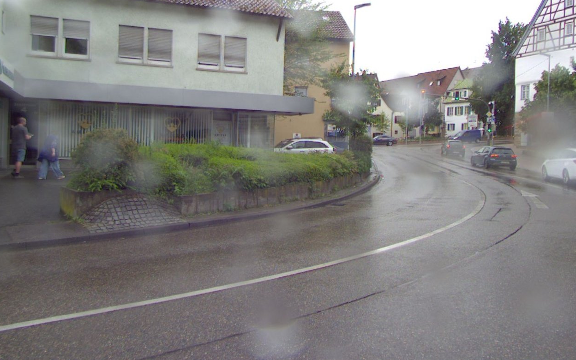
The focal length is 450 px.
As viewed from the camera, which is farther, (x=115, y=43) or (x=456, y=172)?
(x=456, y=172)

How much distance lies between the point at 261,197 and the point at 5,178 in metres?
7.67

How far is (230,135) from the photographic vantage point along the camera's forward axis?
20.2m

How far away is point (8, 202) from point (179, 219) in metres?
3.68

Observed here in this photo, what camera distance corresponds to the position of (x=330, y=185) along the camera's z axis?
14998 millimetres

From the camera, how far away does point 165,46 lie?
18.1 metres

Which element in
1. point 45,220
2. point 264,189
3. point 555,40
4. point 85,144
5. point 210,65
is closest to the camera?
point 45,220

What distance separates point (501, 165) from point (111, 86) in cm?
2467

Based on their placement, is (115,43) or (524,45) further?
(524,45)

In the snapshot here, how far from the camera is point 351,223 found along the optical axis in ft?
56.6

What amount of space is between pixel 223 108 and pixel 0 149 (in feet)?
29.7

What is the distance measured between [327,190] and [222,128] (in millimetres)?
7518

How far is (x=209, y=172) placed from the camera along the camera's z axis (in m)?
10.4

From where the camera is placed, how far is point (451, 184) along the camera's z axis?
17211 millimetres

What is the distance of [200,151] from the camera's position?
12471 mm

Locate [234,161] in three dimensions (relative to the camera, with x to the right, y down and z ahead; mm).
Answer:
(-1380, -450, 11576)

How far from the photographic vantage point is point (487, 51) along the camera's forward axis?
76715 mm

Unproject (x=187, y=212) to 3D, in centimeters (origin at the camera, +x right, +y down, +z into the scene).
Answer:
(-218, 66, 964)

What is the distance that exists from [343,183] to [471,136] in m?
54.6

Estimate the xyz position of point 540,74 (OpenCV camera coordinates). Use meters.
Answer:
(22.53, -9.24, 42.77)

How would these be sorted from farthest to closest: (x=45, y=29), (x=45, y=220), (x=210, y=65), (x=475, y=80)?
1. (x=475, y=80)
2. (x=210, y=65)
3. (x=45, y=29)
4. (x=45, y=220)

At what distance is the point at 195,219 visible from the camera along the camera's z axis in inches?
370
